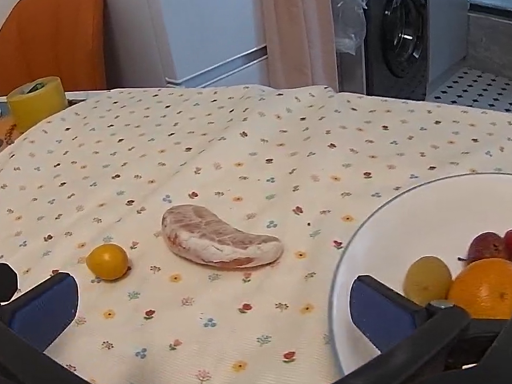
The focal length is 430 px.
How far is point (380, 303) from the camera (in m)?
0.110
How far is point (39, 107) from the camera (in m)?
0.520
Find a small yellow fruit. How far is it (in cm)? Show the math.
Pixel: (108, 261)
Opposite edges: (99, 245), (117, 280)
Apparent span = √((117 - 99)² + (280 - 245)²) = 39 px
Physical span ≈ 2.5 cm
Distance from the camera = focal length × physical span / apparent span = 430 × 2.5 / 39 = 27.6 cm
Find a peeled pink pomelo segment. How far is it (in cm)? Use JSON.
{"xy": [219, 239], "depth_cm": 26.2}
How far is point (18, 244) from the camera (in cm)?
31.8
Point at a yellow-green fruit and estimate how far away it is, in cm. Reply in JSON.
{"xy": [426, 278], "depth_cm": 19.3}
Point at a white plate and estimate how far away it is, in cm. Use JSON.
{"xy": [382, 232], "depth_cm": 21.7}
